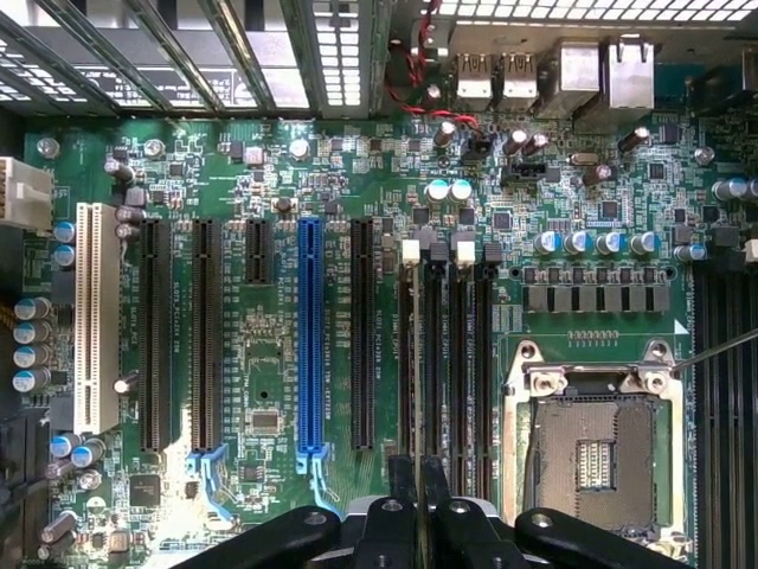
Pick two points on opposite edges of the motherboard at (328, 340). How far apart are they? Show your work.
Physical size ≈ 26.8 cm
Edges: (30, 345), (690, 336)
Apparent size = √((690 - 30)² + (345 - 336)²) = 660 px
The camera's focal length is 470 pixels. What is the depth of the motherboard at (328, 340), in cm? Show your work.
Distance from the camera = focal length × physical size / apparent size = 470 × 26.8 / 660 = 19.1 cm
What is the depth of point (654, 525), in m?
0.191
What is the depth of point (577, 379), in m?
0.192
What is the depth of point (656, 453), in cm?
19.3
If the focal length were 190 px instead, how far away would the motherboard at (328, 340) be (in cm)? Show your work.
Distance from the camera = focal length × physical size / apparent size = 190 × 26.8 / 660 = 7.7 cm
